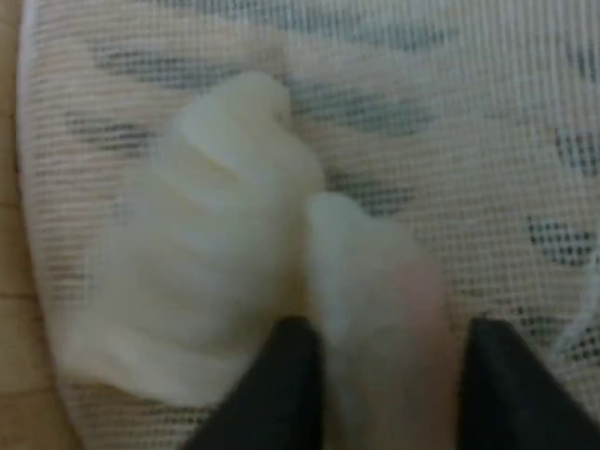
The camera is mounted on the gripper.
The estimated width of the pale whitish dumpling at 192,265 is 2.8 centimeters.
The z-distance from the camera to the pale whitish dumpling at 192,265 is 11.8 centimeters.
